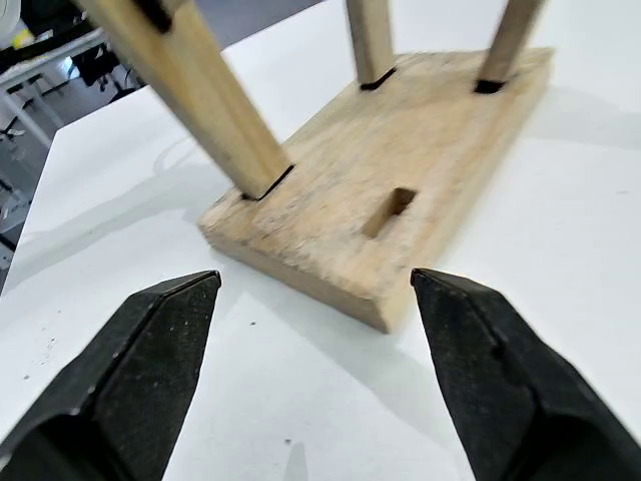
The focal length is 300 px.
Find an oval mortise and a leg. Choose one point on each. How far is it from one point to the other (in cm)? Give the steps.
Oval mortise: pixel (402, 197), depth ≈ 17.0 cm
Leg: pixel (502, 45), depth ≈ 18.0 cm
Difference across the image ≈ 11.1 cm
Depth difference = 18.0 - 17.0 = 1.0 cm
Distance = √(difference across the image² + depth difference²) = √(11.1² + 1.0²) = 11.1 cm
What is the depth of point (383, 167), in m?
0.181
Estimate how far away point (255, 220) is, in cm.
18.6
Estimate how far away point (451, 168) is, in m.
0.164
